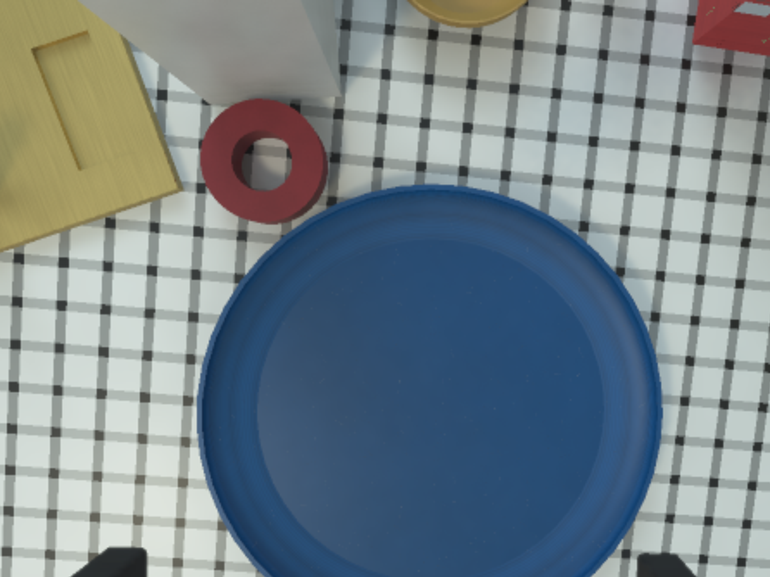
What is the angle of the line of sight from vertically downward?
4 deg
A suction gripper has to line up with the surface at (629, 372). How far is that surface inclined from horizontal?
22 deg
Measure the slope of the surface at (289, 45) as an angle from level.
90 deg
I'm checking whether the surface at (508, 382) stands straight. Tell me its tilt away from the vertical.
90 deg
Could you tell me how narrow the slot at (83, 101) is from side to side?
3.2 cm
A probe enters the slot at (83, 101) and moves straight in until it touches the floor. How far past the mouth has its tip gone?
0.4 cm
